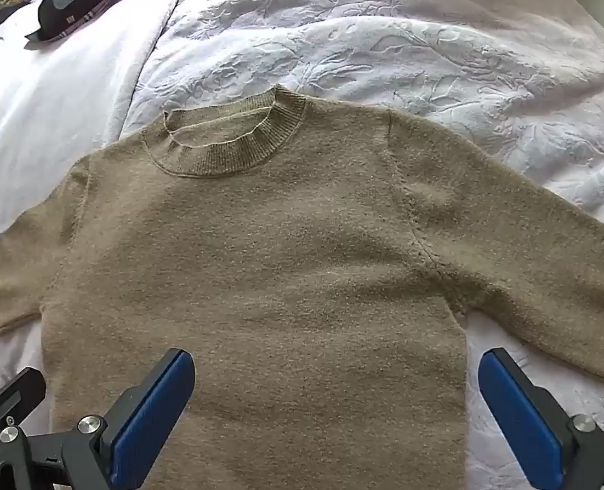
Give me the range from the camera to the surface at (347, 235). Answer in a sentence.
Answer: The range from the camera to the surface at (347, 235) is 10.5 inches.
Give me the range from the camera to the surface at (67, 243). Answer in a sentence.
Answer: The range from the camera to the surface at (67, 243) is 12.7 inches.
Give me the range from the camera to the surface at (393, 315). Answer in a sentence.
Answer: The range from the camera to the surface at (393, 315) is 9.5 inches.
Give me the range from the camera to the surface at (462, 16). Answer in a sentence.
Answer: The range from the camera to the surface at (462, 16) is 11.7 inches.
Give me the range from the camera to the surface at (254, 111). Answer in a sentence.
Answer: The range from the camera to the surface at (254, 111) is 12.2 inches.
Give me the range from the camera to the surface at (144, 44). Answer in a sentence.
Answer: The range from the camera to the surface at (144, 44) is 16.0 inches.
